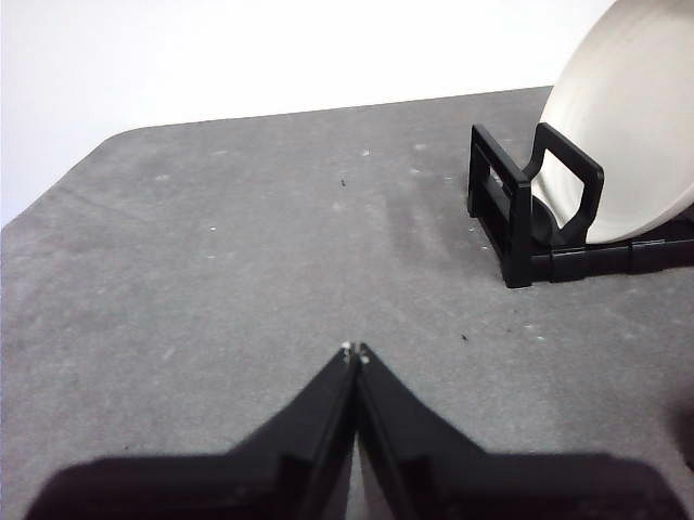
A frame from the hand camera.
How much more depth does the surface at [151, 96] have than the surface at [262, 447]? Give it in m. -> 0.680 m.
Range to the surface at [420, 398]? Give it in m. -> 0.272 m.
what's the real distance the surface at [578, 203] to the surface at [262, 189]
Give it in m. -> 0.311 m.
So how far is the surface at [99, 79] from the surface at [643, 220]? Give it in m. -> 0.750 m.
I'd like the distance from the camera to the surface at [643, 220]. Give it in m. -> 0.319 m.
How far back from the lens is the surface at [99, 79]? Give it in m. -> 0.741 m.
Please report the distance between the lens and the surface at [262, 189]. Give it in m. -> 0.530 m.
please estimate depth for the surface at [578, 203]
Give it in m. -> 0.383 m.
